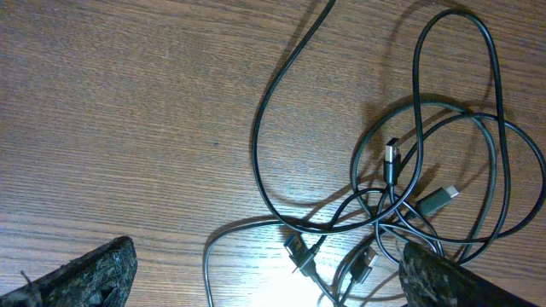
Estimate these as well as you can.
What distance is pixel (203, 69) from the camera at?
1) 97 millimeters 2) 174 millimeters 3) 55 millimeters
2
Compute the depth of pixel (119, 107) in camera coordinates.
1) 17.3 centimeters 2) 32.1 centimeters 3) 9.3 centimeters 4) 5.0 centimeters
1
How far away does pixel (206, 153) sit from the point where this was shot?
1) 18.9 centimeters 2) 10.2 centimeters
1
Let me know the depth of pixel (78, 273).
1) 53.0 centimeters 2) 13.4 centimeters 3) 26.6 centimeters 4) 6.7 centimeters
4
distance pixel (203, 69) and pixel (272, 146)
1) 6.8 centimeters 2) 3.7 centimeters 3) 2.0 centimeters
1
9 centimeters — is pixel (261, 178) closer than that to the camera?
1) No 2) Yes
1
